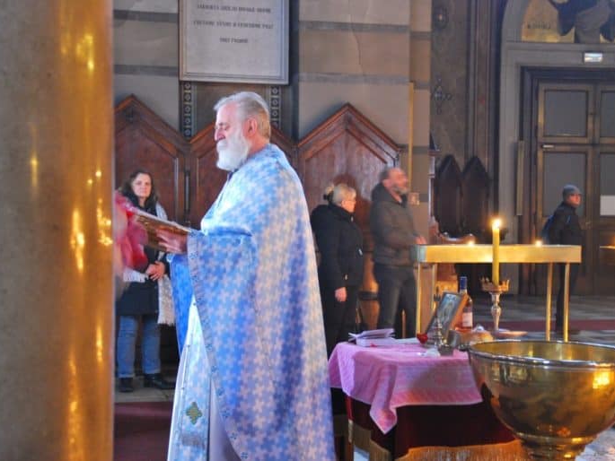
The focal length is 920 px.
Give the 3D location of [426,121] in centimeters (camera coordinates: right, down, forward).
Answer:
(113, -103, 866)

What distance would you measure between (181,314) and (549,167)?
1232cm

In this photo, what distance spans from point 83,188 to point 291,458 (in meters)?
2.23

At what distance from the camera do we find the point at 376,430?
11.9 ft

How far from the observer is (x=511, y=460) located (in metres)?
3.76

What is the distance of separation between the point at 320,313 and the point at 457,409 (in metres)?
0.74

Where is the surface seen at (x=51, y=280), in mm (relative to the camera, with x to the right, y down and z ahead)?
(-332, 65, 1194)

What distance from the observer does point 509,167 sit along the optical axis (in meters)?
14.7

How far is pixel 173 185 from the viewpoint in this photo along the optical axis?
7.72m

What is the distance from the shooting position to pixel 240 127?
3.41 m

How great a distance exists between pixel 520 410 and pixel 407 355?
1.23m

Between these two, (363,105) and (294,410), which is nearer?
(294,410)

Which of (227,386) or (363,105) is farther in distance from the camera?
(363,105)

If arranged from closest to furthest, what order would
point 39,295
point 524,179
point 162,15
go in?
point 39,295, point 162,15, point 524,179

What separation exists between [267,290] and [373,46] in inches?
211

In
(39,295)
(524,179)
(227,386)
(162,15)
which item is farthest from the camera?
(524,179)

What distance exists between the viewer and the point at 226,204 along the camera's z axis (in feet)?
11.0

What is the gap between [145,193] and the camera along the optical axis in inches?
246

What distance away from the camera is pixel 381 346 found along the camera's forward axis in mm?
3930

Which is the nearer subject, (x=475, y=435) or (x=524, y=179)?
(x=475, y=435)

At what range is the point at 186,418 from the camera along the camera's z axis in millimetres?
3379

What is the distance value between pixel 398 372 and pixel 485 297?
452 inches

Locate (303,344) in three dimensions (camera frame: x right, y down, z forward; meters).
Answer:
(-0.01, 0.41, 3.30)
